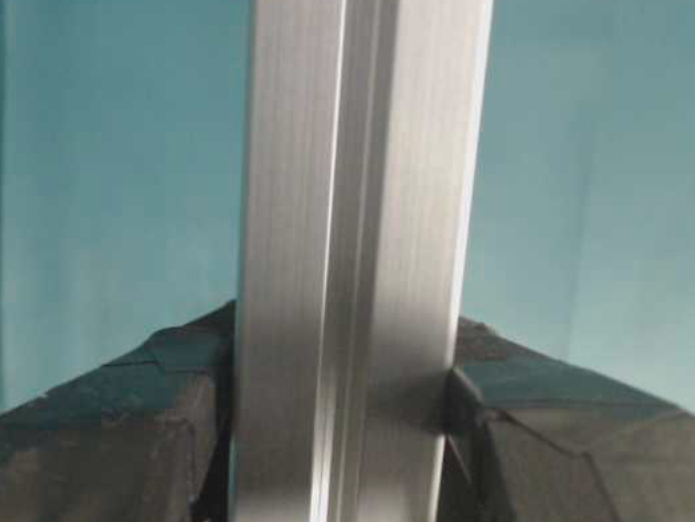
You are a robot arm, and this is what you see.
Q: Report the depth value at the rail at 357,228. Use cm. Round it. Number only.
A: 11
